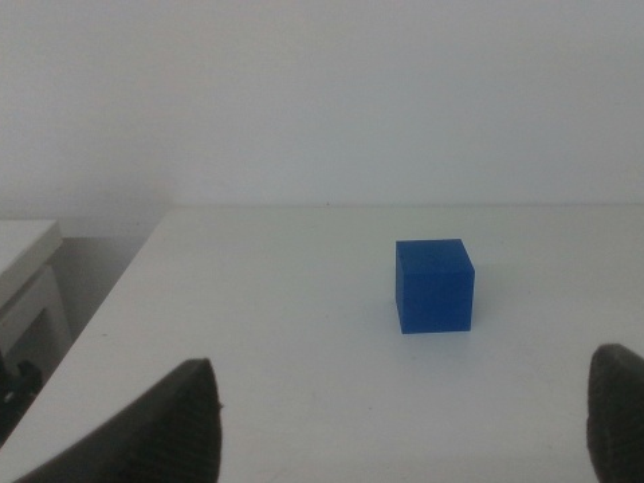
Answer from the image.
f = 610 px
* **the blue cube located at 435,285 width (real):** 5.4 centimeters
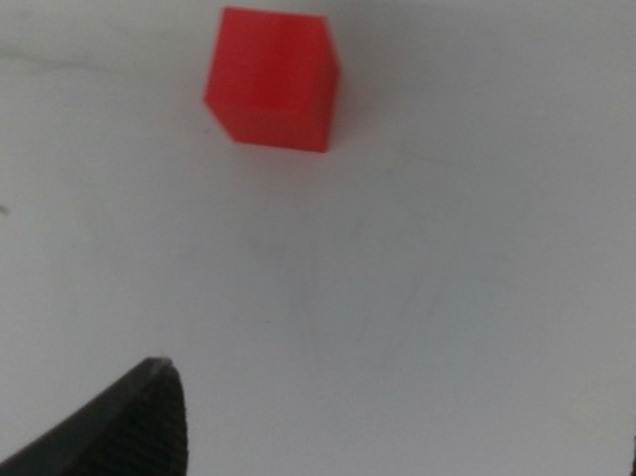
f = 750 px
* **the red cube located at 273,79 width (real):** 6.6 centimeters
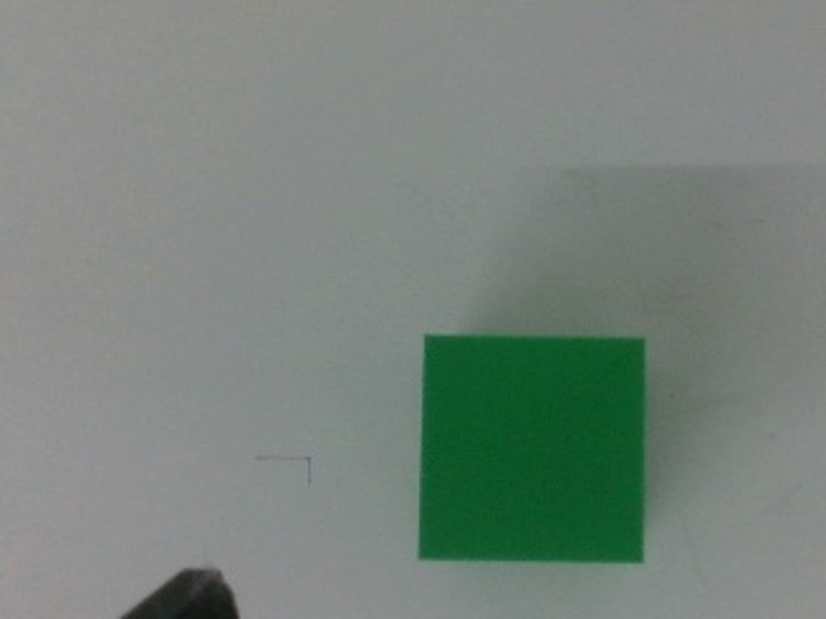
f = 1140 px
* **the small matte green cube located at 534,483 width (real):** 4.9 centimeters
